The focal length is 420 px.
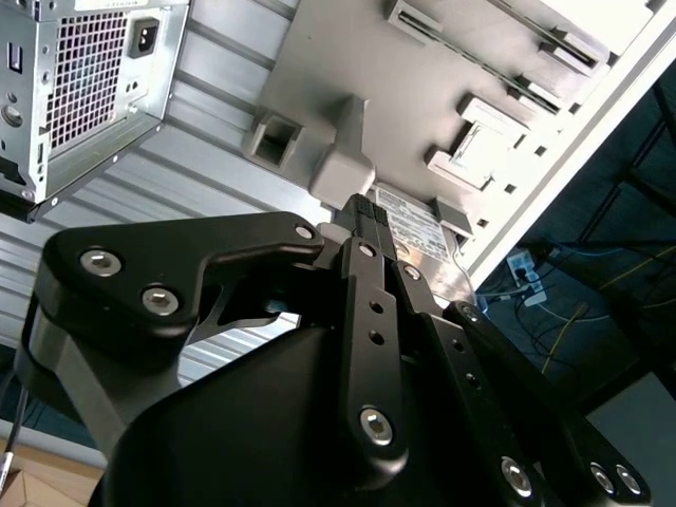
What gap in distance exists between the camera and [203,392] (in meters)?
0.063

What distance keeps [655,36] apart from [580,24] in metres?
0.057

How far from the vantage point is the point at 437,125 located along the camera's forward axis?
337 mm

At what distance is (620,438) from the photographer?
1.610 metres

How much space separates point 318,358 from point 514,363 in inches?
2.13

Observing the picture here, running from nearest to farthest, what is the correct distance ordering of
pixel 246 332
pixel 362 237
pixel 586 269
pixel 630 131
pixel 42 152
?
pixel 362 237 < pixel 42 152 < pixel 246 332 < pixel 630 131 < pixel 586 269

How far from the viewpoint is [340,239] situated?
0.458ft

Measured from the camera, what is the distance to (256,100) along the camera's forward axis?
13.43 inches

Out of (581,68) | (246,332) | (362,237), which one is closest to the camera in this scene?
(362,237)

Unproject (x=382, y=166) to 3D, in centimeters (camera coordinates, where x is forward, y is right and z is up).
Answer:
(35.8, 4.0, 7.3)

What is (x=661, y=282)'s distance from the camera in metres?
1.374

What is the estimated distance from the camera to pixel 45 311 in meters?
0.071

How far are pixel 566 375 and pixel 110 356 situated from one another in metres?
1.903

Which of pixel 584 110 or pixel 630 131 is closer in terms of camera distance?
pixel 584 110

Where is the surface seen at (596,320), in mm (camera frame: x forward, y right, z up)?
(1482, 930, -248)

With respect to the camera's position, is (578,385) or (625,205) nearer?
(625,205)

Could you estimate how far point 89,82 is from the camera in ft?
0.794

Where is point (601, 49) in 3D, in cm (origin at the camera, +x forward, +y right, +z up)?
(29.4, 18.9, 14.4)

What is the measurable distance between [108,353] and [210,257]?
27 millimetres

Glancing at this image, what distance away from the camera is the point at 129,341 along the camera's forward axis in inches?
2.64

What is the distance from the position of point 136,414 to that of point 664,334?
1902mm

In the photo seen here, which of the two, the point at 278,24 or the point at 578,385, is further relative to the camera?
the point at 578,385

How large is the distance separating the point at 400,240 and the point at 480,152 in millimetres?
111
